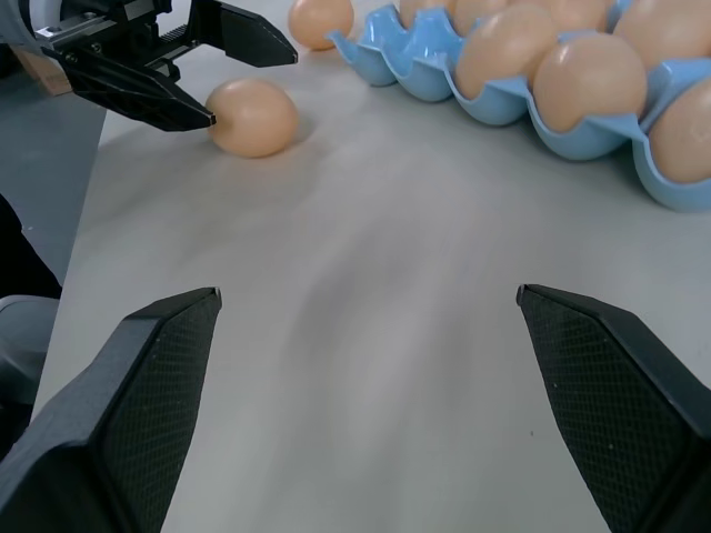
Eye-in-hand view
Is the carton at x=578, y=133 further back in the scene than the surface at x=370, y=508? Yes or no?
yes

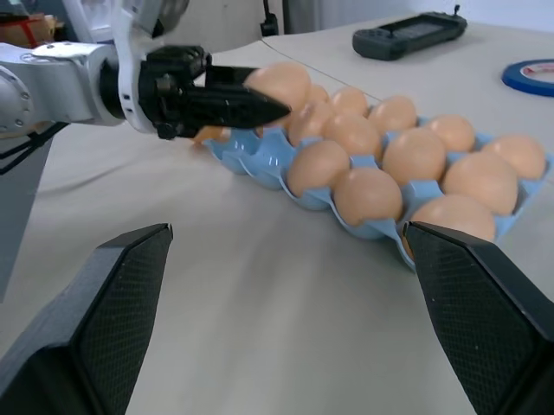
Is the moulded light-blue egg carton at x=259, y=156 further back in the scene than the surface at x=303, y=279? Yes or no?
yes

